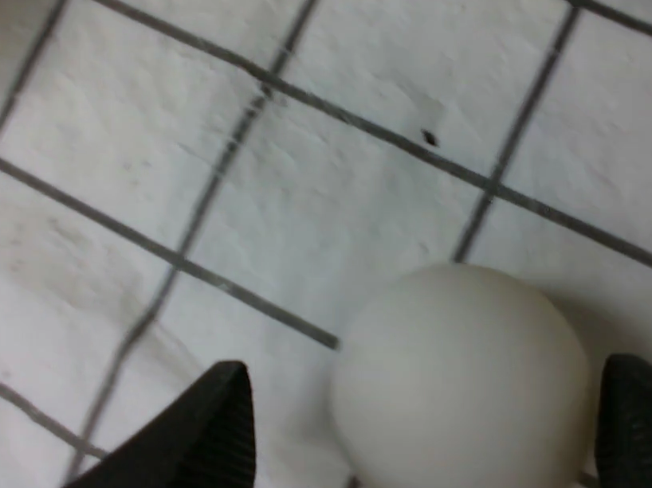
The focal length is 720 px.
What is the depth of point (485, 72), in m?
0.140
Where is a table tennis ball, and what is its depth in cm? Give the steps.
Location: (463, 397)
Opposite edges: (332, 381), (589, 381)
Size in pixels = 589 - 332 = 257 px
True size ≈ 3.8 cm
Depth = focal length * true size / size in pixels = 720 * 3.8 / 257 = 10.6 cm
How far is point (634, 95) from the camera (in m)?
0.136
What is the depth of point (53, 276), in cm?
14.2
